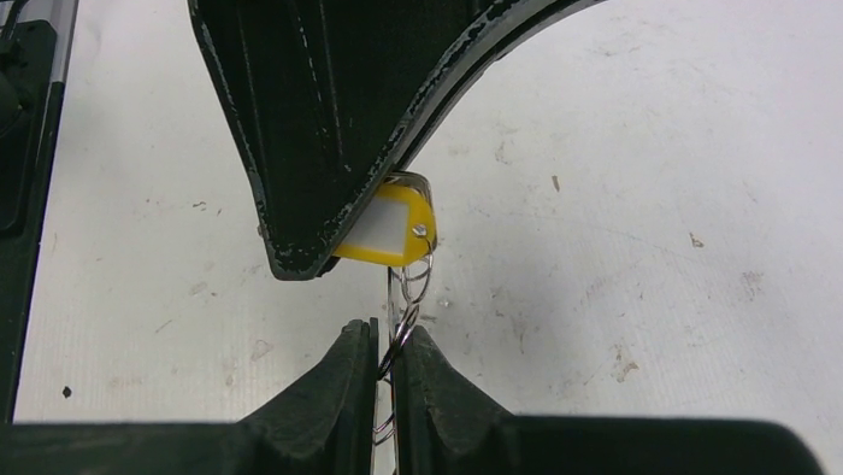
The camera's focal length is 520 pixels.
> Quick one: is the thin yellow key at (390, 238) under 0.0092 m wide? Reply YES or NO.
NO
